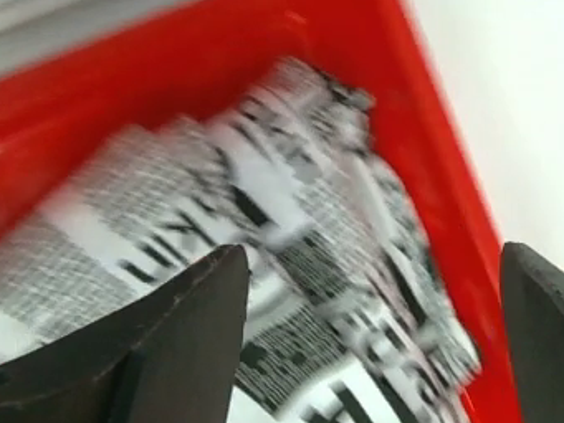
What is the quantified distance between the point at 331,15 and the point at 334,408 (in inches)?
7.44

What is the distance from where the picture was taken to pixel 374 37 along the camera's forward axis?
28.7cm

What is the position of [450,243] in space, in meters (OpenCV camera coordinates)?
(0.087, 0.017, 0.327)

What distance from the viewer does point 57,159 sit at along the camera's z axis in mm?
305

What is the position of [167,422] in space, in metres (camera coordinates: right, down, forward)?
(-0.017, 0.031, 0.100)

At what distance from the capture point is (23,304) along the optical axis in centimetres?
27.1

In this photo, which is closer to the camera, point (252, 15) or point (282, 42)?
point (252, 15)

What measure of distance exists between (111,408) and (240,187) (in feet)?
0.700

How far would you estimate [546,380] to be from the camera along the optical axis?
106 millimetres

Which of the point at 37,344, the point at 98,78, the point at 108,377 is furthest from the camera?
the point at 37,344

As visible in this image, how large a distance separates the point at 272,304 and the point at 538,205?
0.686ft

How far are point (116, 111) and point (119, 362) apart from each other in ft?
0.770

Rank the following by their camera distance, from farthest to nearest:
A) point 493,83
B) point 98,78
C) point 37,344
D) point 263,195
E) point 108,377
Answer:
point 493,83 > point 263,195 > point 37,344 > point 98,78 > point 108,377

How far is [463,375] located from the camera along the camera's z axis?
1.187 feet

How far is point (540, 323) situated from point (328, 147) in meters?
0.210

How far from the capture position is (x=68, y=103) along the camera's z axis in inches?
11.52

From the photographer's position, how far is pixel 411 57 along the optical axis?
28.2 cm

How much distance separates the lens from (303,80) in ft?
1.025

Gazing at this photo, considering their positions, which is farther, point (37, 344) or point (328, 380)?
point (328, 380)

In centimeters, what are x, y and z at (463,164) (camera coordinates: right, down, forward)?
(8.7, -2.3, 30.2)

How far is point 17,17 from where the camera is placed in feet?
1.034

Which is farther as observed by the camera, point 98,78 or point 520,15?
point 520,15

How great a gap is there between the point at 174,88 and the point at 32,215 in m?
0.084
